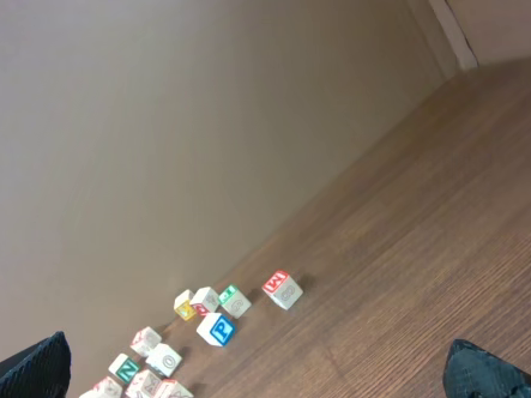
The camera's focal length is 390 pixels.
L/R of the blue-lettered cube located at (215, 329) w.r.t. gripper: left
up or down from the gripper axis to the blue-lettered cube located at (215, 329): down
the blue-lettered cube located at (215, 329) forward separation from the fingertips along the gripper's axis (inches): 12.3
